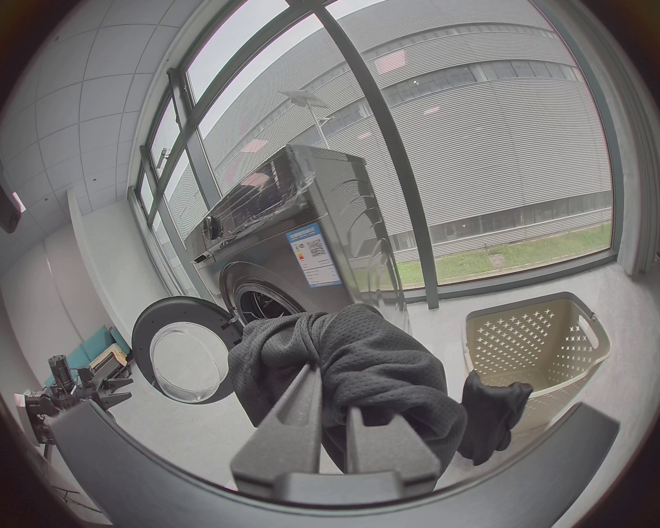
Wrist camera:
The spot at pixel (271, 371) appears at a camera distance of 9 cm.
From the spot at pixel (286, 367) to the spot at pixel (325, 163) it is 32 cm.
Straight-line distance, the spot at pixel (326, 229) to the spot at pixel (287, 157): 12 cm.
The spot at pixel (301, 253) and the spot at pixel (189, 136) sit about 194 cm from each other.
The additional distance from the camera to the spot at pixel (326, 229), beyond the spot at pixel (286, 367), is 18 cm.
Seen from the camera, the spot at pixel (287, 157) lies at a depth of 24 cm.
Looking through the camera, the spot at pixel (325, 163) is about 30 cm away.
